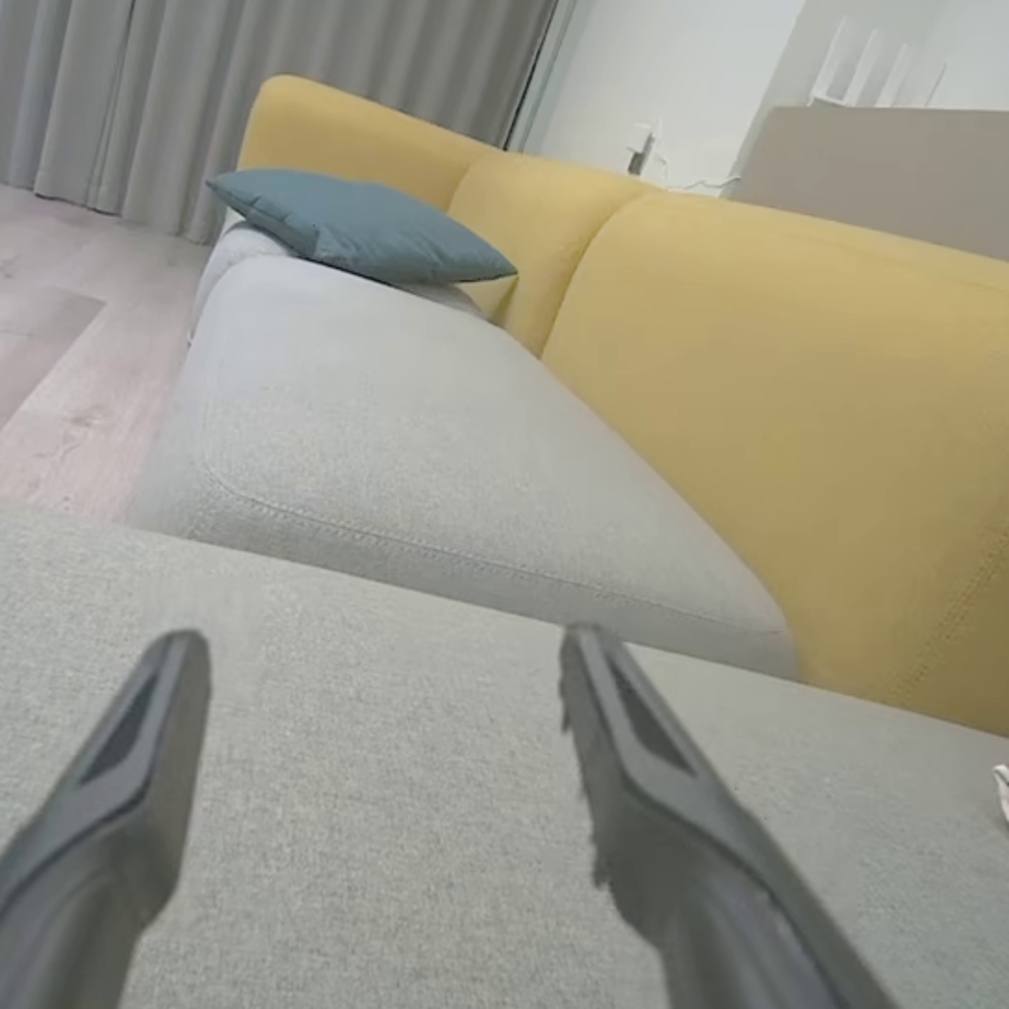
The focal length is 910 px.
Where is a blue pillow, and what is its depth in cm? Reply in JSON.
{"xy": [349, 225], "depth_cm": 166.5}
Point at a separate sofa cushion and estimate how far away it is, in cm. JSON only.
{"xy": [383, 451], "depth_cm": 75.0}
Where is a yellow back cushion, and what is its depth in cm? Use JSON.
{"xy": [1000, 460], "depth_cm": 69.0}
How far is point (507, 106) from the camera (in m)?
3.510
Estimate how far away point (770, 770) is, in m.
0.427
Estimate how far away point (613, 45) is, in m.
2.650
